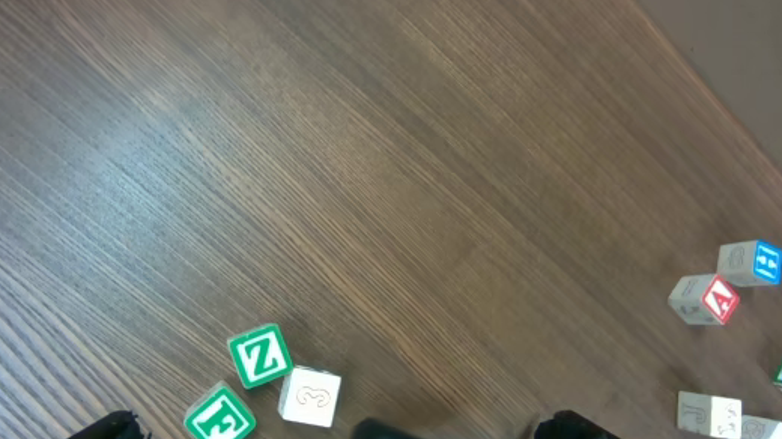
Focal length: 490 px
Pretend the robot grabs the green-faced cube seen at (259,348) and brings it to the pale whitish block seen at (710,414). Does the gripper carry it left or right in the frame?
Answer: Right
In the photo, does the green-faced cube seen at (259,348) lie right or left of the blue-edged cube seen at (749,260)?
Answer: Left
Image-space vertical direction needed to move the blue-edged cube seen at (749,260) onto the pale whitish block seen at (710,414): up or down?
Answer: Down
